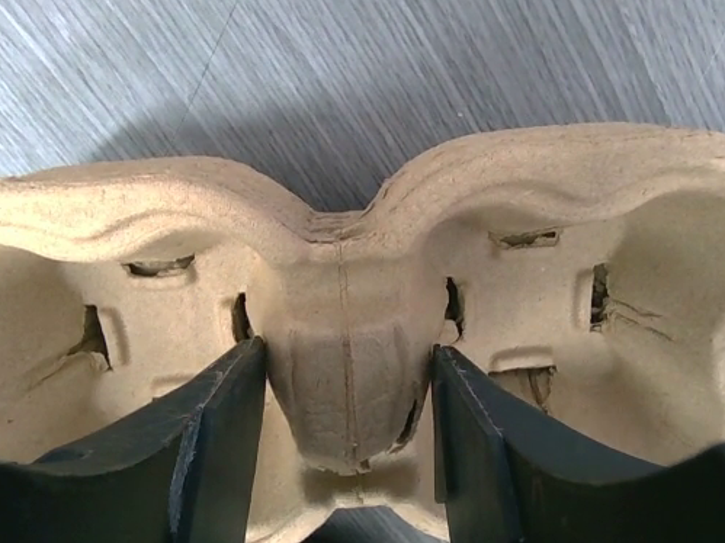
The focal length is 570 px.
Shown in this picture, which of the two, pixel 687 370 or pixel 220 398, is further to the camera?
pixel 687 370

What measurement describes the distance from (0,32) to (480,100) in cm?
14.6

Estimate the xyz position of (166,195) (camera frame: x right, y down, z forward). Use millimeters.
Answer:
(-40, -16, 116)

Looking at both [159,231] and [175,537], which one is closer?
[175,537]

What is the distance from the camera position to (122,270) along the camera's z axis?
16.5 centimetres

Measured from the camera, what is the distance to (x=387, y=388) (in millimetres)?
134

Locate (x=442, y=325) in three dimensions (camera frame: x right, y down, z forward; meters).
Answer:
(0.023, 0.015, 0.161)

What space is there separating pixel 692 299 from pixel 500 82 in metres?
0.09

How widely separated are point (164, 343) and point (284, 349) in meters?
0.06

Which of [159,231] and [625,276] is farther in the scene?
[625,276]

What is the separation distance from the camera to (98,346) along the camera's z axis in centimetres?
17.1

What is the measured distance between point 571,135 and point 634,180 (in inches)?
0.65

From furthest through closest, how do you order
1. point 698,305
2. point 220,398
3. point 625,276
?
point 625,276 → point 698,305 → point 220,398

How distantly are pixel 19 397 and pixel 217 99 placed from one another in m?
0.10

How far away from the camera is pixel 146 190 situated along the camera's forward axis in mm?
116

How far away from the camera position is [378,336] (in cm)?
13.0

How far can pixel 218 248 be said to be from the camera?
0.16 meters

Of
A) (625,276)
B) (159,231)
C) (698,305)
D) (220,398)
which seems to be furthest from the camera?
(625,276)

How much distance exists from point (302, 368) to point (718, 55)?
0.531 ft

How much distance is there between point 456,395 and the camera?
111 mm

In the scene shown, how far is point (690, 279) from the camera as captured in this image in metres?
0.14

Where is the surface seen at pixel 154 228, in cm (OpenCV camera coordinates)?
(-4.4, -0.9, 12.1)

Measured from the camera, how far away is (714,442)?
148 mm
